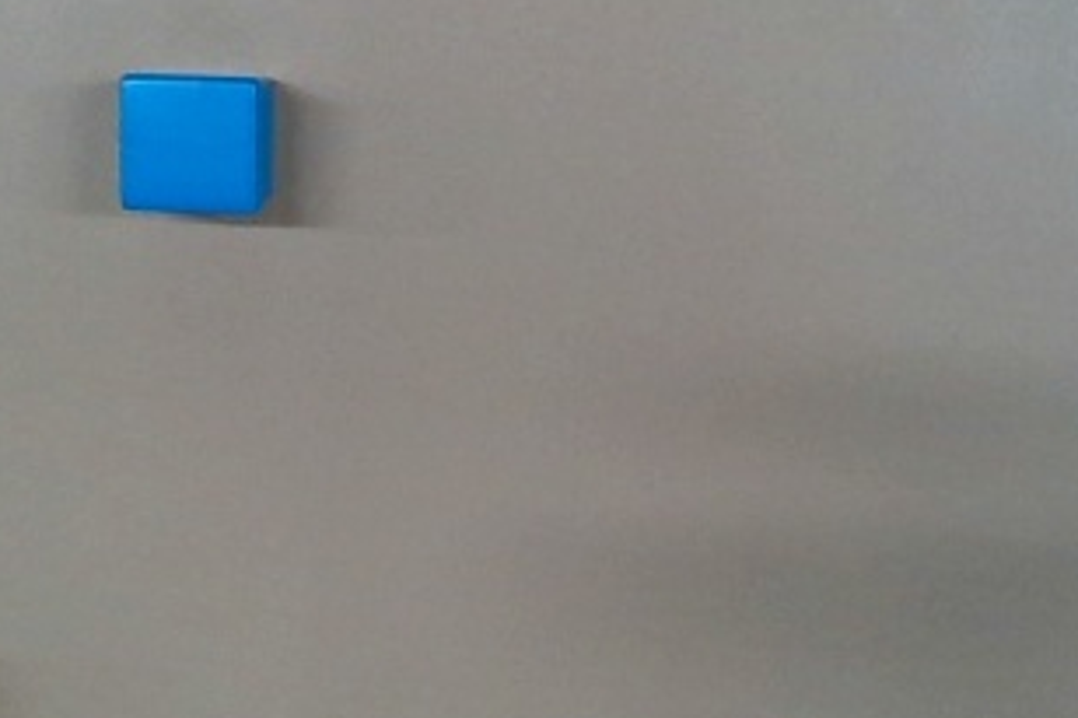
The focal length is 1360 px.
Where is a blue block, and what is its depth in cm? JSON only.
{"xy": [194, 127], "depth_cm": 47.5}
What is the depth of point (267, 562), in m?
0.563
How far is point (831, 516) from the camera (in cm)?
56.2
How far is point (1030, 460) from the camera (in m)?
0.559
